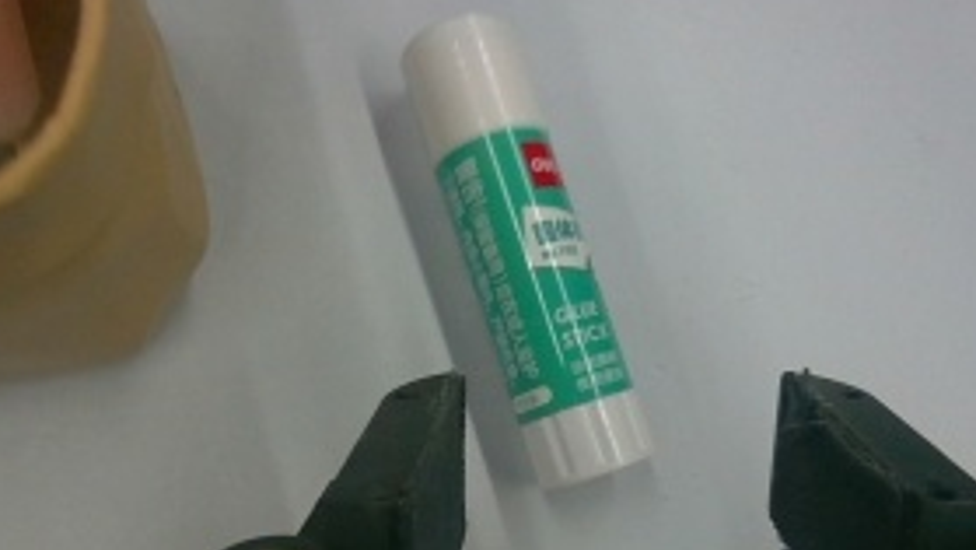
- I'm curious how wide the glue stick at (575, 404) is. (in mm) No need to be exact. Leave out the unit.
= 23
